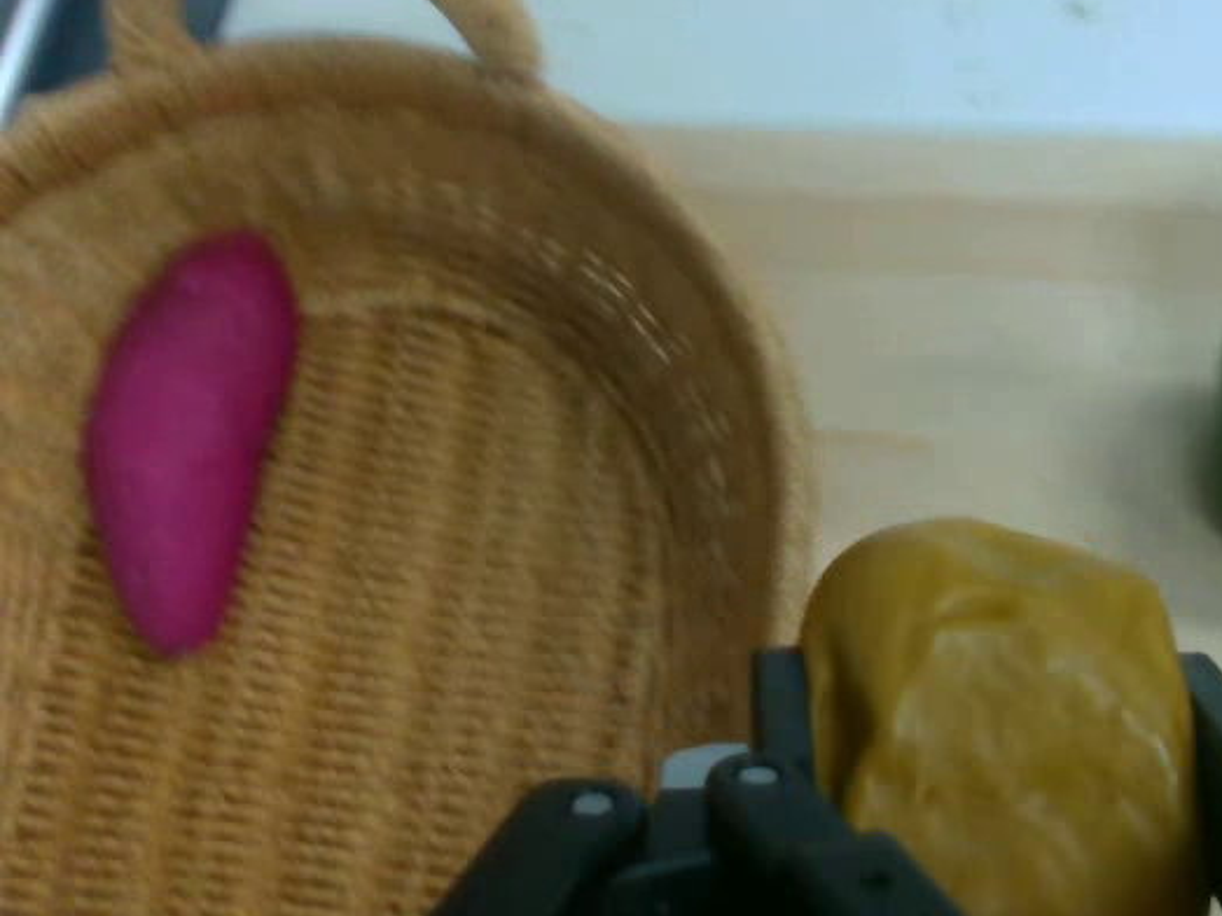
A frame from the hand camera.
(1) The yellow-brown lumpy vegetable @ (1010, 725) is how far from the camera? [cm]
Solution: That's 15.3cm.
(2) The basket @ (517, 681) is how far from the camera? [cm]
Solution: That's 37.6cm.
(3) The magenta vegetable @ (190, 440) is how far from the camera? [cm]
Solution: That's 36.0cm.
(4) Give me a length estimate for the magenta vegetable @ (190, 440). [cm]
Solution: That's around 10.6cm.
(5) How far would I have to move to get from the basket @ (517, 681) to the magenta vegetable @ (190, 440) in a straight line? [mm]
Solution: They're about 103mm apart.
